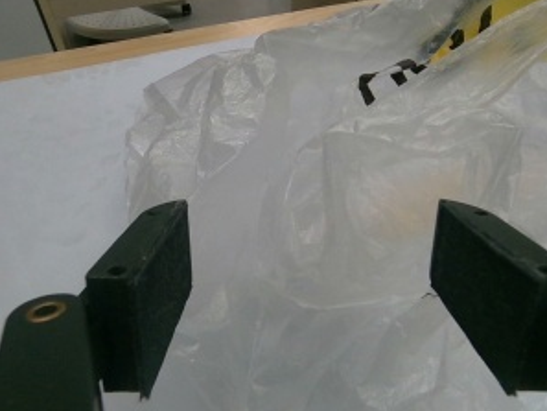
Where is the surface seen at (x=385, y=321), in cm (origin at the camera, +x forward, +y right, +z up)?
(18.0, 5.0, -5.2)

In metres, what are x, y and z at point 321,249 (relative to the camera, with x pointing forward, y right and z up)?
(0.204, 0.024, -0.023)

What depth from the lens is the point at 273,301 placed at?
18.9 centimetres

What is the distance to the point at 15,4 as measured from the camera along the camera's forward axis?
112.4 centimetres

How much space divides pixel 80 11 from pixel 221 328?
1.370 metres

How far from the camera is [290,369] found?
6.74 inches

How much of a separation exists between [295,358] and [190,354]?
4.6 cm

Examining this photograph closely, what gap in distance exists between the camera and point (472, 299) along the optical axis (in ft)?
0.282

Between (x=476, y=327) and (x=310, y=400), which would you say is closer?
(x=476, y=327)

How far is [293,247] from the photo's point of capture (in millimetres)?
204

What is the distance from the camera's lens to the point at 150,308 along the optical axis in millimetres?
75

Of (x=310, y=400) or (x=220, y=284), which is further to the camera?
(x=220, y=284)

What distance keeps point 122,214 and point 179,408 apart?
0.396ft

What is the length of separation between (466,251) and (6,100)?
14.73 inches

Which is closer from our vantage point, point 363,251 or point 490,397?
point 490,397

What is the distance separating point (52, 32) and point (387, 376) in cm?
141.7

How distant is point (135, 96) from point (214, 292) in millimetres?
214

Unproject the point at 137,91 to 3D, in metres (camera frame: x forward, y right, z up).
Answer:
(0.343, -0.118, 0.098)

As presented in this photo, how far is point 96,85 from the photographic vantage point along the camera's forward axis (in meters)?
0.350

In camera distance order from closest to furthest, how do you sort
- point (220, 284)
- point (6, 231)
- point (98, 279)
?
point (98, 279) → point (220, 284) → point (6, 231)

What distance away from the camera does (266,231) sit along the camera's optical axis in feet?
0.706

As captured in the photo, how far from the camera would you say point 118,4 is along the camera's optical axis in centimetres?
127.2

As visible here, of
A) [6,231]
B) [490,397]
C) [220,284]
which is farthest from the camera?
[6,231]
